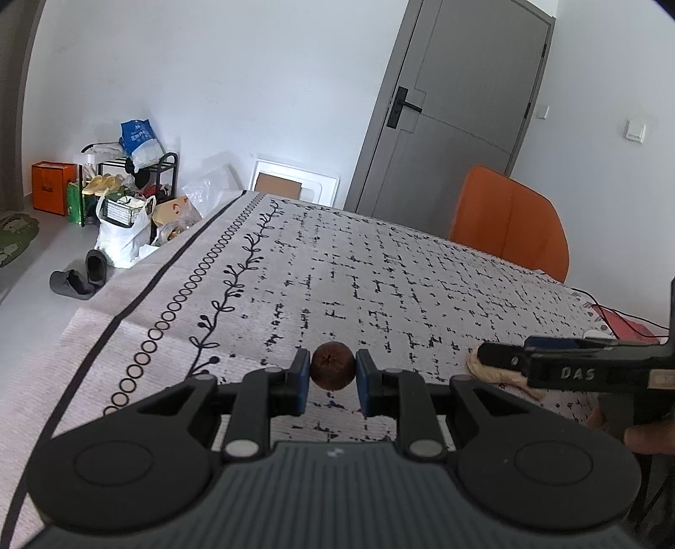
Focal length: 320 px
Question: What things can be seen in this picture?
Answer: There is a black gripper with a round brown object, a table with a patterned cloth, an orange chair, a grey door, dark shoes, an orange box-like object, and a black rack with bags around it.

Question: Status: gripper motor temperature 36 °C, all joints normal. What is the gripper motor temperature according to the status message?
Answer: The gripper motor temperature is 36 °C.

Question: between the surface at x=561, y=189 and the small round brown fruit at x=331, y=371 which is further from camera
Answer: surface at x=561, y=189

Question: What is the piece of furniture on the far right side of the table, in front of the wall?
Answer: An orange chair

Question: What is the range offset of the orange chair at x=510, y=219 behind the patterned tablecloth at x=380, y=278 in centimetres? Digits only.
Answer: 46.4

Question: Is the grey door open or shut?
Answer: Shut

